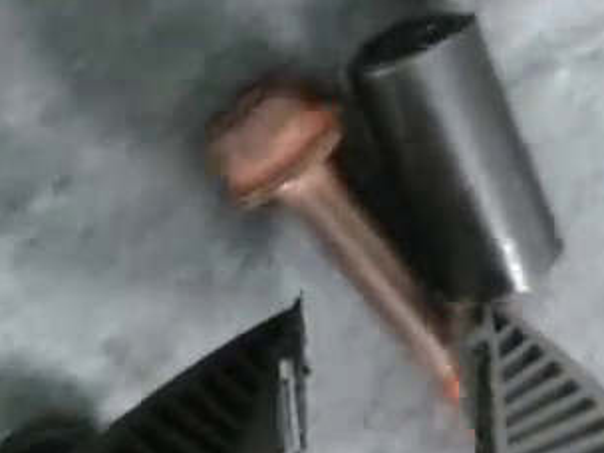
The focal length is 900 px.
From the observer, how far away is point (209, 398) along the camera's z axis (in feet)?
0.363

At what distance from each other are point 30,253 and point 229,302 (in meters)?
0.027

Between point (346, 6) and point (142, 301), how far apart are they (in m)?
0.048

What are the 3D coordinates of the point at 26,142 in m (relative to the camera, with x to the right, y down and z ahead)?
(-0.035, -0.011, 0.116)

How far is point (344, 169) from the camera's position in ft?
0.389

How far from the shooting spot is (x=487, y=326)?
0.382ft

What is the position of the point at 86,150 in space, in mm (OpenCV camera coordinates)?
(-28, -10, 116)

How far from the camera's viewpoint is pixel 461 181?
0.107 meters

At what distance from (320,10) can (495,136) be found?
2.7cm

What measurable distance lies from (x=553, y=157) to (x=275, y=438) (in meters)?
0.052

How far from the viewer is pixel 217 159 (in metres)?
0.111

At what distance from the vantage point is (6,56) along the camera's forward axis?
0.369 ft

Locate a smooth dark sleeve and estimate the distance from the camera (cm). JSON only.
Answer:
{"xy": [452, 155], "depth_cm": 10.6}

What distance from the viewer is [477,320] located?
11.9 cm

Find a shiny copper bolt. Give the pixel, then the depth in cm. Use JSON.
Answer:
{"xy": [314, 209], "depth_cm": 11.3}

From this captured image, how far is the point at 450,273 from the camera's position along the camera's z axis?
0.114 metres
